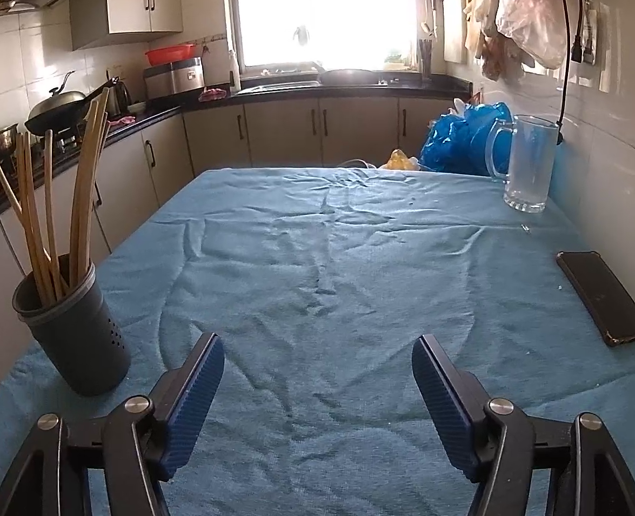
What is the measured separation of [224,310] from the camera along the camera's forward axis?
321 mm

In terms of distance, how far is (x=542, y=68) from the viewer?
1.991 ft

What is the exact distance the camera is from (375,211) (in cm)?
48.5

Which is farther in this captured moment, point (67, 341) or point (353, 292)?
point (353, 292)

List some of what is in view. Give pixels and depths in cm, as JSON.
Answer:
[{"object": "wrinkled blue cloth", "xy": [324, 444], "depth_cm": 20.4}]

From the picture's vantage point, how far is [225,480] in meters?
0.179

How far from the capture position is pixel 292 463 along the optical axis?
192 mm

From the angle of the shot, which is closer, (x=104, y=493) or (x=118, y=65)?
(x=104, y=493)

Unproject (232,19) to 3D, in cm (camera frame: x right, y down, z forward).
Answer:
(-55.8, -154.9, 170.7)

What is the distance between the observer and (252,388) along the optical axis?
24.6cm

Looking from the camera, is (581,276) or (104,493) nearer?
(104,493)

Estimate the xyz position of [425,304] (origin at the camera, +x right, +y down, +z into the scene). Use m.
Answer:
(0.108, 0.047, 0.317)

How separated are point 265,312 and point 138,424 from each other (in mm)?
253

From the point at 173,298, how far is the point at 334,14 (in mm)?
2051

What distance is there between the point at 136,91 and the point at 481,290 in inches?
88.29

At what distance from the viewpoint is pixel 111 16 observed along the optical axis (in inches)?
42.19

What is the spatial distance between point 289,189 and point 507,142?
0.516m

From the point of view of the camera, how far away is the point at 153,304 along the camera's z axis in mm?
329
